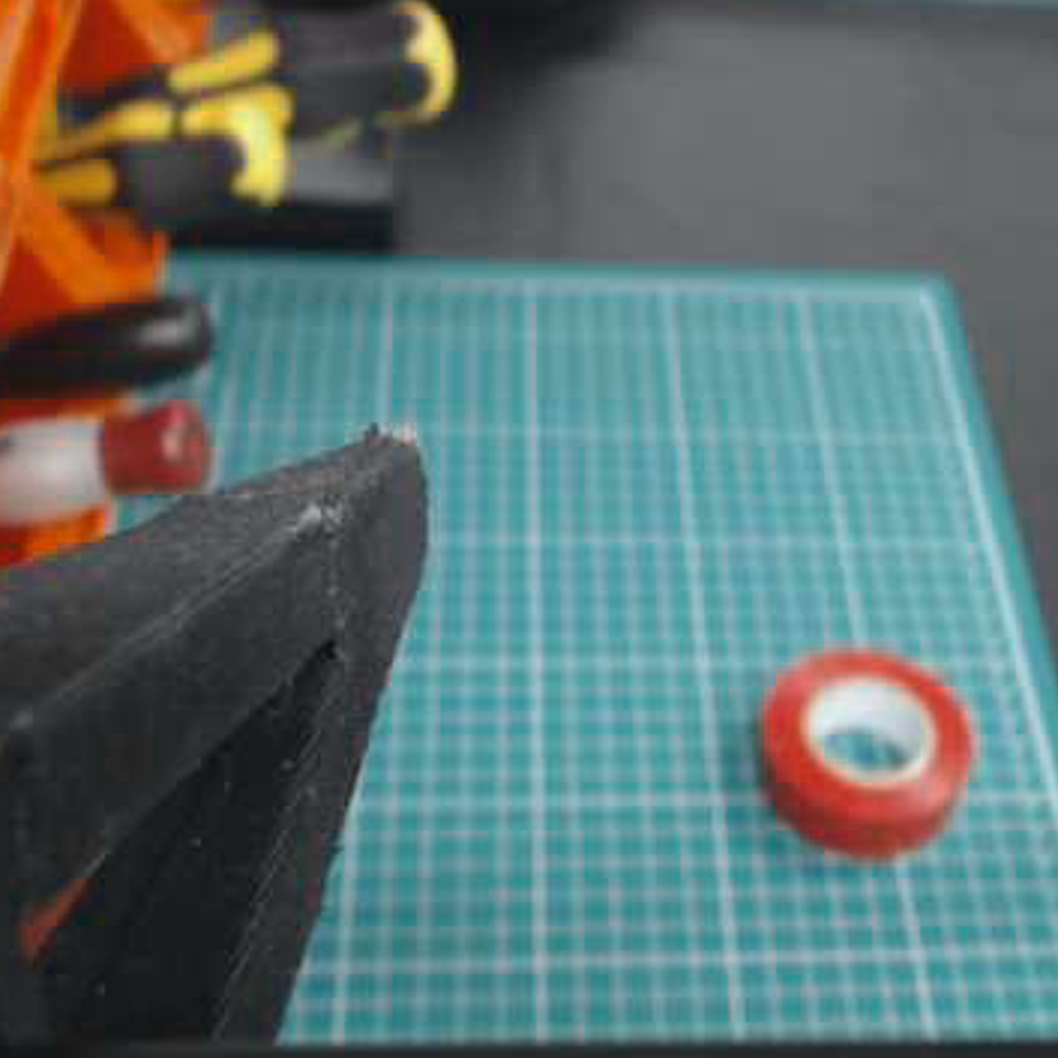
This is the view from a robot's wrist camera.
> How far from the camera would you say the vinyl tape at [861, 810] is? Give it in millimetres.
Approximately 523 millimetres.
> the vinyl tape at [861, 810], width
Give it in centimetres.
Approximately 6.0 centimetres.
